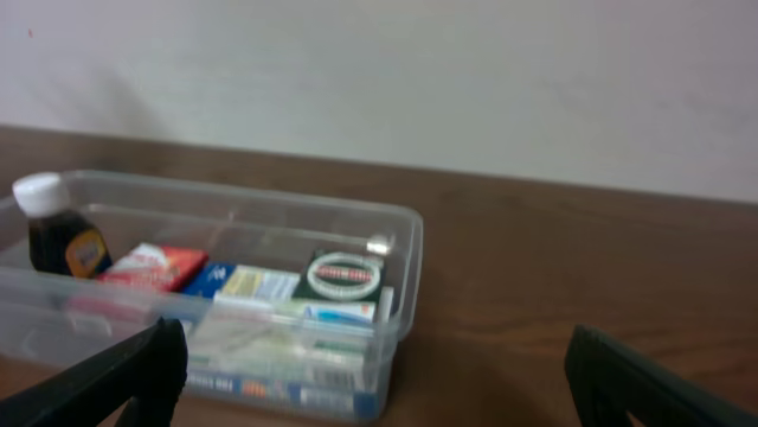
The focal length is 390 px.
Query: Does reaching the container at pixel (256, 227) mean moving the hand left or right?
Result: Left.
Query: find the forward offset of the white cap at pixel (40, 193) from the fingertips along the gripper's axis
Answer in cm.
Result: About 19.2 cm.
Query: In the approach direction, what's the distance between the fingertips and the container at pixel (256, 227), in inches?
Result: About 9.2 in.
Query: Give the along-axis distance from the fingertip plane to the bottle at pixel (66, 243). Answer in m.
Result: About 0.192 m.
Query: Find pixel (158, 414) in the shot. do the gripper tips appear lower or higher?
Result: Higher.
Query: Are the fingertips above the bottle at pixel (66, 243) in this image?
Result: No.
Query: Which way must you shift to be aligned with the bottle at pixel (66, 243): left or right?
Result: Left.
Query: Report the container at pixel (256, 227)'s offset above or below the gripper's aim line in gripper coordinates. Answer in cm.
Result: Down by 8.3 cm.
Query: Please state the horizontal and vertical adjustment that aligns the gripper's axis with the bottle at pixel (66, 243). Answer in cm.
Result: Left by 24.8 cm and down by 7.8 cm.
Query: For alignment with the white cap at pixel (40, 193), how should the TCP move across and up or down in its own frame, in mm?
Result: Left by 253 mm and down by 35 mm.
